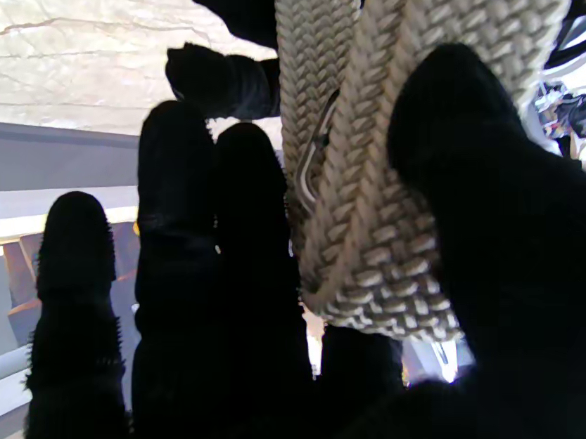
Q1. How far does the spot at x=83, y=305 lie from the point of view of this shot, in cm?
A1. Approx. 10.2 centimeters

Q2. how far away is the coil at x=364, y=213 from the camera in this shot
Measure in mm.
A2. Approx. 91 millimeters

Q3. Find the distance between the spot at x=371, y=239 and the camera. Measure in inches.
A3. Approx. 3.6 inches

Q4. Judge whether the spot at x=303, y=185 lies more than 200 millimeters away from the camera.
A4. No

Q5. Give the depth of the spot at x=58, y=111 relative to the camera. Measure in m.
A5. Approx. 0.410 meters

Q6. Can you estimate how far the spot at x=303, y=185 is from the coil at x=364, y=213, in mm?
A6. Approx. 22 millimeters

